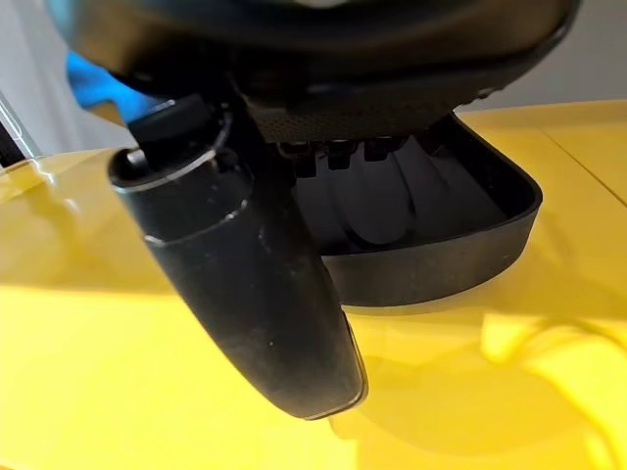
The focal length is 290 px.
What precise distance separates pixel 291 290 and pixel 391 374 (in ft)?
0.31

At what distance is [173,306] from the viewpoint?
197 mm

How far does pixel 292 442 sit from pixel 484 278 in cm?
12.5

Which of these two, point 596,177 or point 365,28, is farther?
point 596,177

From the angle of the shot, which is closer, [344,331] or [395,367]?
[344,331]

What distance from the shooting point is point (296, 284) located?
65 millimetres

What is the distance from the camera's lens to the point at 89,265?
0.858 ft

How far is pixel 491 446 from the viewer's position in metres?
0.11

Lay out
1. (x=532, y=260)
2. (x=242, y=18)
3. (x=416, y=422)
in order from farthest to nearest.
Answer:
(x=532, y=260), (x=416, y=422), (x=242, y=18)

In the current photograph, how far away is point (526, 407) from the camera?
0.12 metres

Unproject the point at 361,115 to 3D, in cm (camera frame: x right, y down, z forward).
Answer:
(1.0, -2.8, 6.3)

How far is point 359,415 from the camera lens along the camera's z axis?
122 mm

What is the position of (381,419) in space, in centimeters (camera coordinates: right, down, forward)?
(2.8, 7.0, 11.9)

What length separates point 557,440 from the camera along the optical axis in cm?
10.7

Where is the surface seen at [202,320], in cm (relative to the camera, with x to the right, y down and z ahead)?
(-2.5, 1.7, 6.7)

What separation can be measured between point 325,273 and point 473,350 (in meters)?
0.10

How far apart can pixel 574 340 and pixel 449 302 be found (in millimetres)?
55

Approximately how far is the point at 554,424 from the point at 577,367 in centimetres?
3.2

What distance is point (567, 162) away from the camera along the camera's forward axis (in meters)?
0.27

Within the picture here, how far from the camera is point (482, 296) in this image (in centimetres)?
16.1

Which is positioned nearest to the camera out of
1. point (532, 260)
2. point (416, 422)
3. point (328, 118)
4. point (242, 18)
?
point (242, 18)

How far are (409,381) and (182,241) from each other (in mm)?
118

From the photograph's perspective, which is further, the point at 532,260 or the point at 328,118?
the point at 532,260
